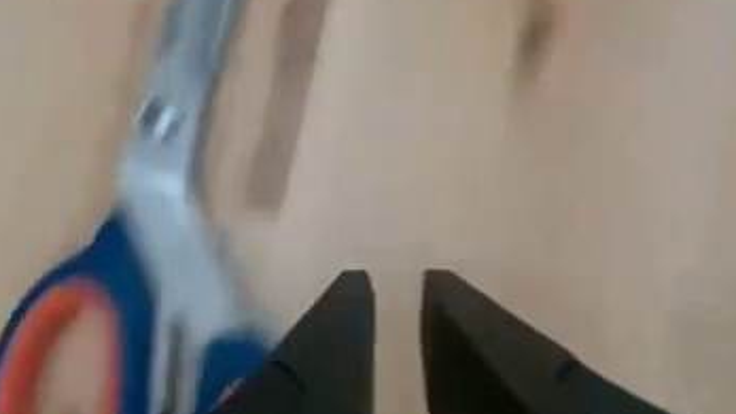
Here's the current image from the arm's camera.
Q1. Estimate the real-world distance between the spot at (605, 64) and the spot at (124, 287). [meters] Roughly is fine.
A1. 0.12

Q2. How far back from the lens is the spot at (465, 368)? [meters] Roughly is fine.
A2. 0.08

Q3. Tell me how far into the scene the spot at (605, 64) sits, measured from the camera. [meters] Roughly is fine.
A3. 0.16

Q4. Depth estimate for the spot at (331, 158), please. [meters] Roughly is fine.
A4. 0.16

